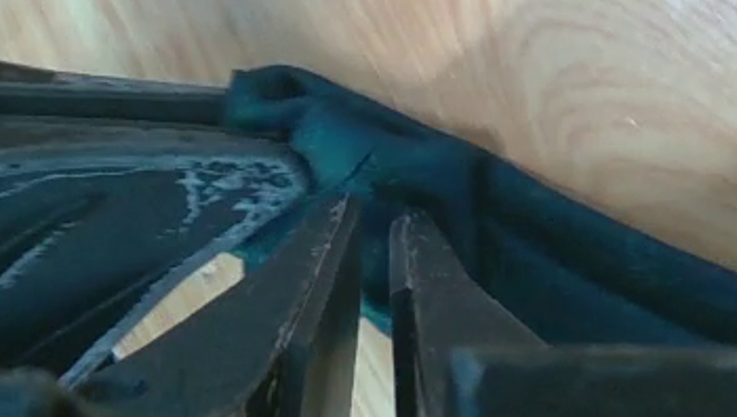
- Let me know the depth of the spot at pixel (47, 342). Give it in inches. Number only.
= 6.3
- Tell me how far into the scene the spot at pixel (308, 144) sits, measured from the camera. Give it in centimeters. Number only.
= 15.9
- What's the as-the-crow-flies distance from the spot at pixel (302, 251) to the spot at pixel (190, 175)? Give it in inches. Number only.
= 1.7
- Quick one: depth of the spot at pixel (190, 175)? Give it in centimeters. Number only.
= 15.4
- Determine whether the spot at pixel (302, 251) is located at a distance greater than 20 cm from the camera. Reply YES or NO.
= NO
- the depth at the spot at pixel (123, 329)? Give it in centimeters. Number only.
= 16.5
